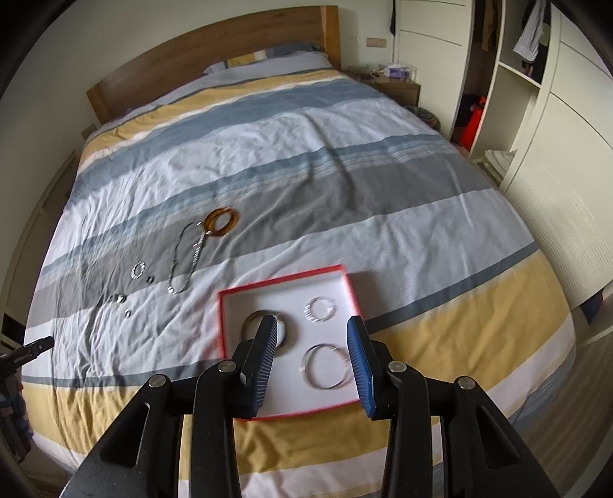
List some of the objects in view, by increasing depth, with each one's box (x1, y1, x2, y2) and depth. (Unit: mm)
white box with red rim: [219, 265, 360, 419], 308 mm
silver ring: [300, 343, 351, 390], 326 mm
silver bracelet: [241, 310, 286, 348], 352 mm
silver ring: [304, 297, 335, 323], 372 mm
silver ring: [131, 261, 146, 279], 441 mm
brown bangle: [202, 207, 239, 237], 482 mm
red bag: [459, 97, 486, 151], 1156 mm
wooden nightstand: [344, 71, 420, 106], 1289 mm

